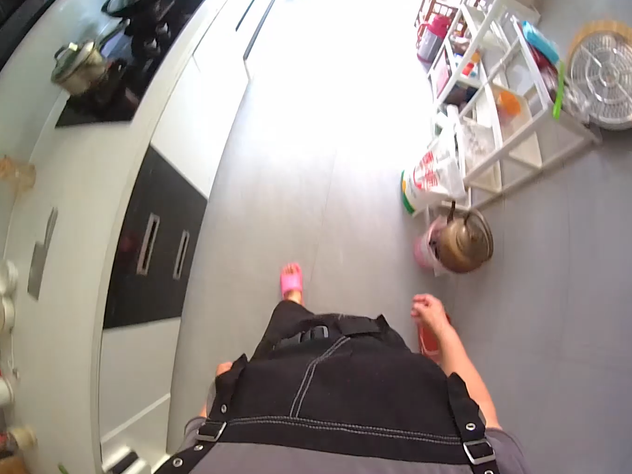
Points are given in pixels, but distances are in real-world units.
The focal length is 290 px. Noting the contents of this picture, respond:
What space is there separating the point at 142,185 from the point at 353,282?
1.074m

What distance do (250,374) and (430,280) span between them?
1.380 metres

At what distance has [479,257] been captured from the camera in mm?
1025

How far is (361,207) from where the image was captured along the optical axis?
1495mm

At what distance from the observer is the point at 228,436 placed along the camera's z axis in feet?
0.656

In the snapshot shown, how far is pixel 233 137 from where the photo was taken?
149.3 cm

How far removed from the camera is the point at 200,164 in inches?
51.58

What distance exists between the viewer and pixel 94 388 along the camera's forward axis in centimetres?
55.4

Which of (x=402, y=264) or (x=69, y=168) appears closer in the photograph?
(x=69, y=168)

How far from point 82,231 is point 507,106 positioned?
151.6cm

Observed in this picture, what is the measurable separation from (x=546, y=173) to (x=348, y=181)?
997 millimetres

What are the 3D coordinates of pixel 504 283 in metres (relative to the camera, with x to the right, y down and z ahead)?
(0.863, 0.195, 1.093)

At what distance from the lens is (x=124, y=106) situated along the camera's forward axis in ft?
2.316

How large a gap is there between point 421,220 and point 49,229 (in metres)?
1.653

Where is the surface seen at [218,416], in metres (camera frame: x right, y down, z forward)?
(-0.094, 0.177, 0.232)

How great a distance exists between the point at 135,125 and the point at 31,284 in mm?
629

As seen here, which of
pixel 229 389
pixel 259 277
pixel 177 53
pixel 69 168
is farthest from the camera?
pixel 259 277

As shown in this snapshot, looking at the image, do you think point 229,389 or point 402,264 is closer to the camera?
point 229,389

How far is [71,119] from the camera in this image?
0.655 m

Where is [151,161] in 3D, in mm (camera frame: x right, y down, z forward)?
(-564, -275, 859)

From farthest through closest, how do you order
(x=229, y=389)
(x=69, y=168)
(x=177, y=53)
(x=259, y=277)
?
(x=259, y=277), (x=177, y=53), (x=69, y=168), (x=229, y=389)

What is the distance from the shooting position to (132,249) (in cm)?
104.2

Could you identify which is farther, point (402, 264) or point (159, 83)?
point (402, 264)
